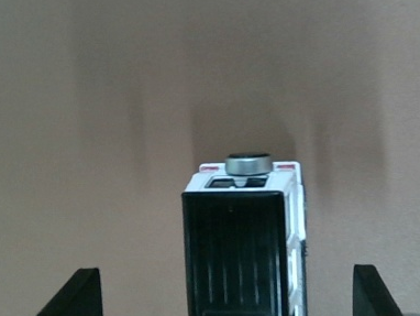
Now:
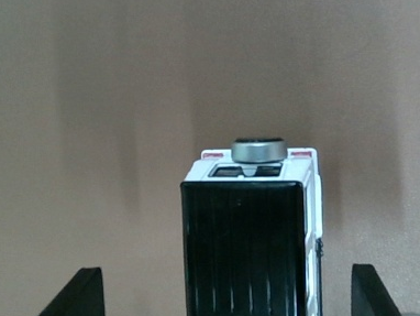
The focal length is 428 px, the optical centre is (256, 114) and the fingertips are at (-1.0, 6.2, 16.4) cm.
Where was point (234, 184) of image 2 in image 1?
[227, 194]
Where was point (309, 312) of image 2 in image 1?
[292, 303]
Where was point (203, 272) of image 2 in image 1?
[201, 269]
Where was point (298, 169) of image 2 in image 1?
[281, 180]
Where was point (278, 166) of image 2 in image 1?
[265, 178]
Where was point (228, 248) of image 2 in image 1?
[222, 248]
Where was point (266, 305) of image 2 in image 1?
[254, 296]
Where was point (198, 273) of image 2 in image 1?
[197, 270]
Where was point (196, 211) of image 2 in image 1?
[194, 218]
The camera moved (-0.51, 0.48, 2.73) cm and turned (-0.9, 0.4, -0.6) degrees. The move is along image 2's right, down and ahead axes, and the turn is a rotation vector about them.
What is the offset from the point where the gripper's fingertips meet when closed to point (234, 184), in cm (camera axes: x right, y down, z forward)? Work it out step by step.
Match in image 1: (227, 194)
Lens distortion: small, but the point shifts too little to triangulate reliably
Depth ≈ 14.6 cm
Right of the camera = (x - centre x) · depth / focal length = (234 - 256) · 14.6 / 428 = -0.8 cm
Down from the camera = (y - centre y) · depth / focal length = (184 - 114) · 14.6 / 428 = 2.4 cm
Offset = (right, down, depth) - fingertips = (-0.8, 2.4, 14.6) - (-1.0, 6.2, 16.4) = (0.2, -3.8, -1.8) cm
Between the fingers? no
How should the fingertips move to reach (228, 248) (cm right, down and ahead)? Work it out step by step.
Match in image 1: (222, 248)
Lens distortion: small, but the point shifts too little to triangulate reliably
Depth ≈ 14.7 cm
Right of the camera = (x - centre x) · depth / focal length = (228 - 256) · 14.7 / 428 = -1.0 cm
Down from the camera = (y - centre y) · depth / focal length = (248 - 114) · 14.7 / 428 = 4.6 cm
Offset = (right, down, depth) - fingertips = (-1.0, 4.6, 14.7) - (-1.0, 6.2, 16.4) = (0.0, -1.6, -1.7) cm
Between the fingers? maybe
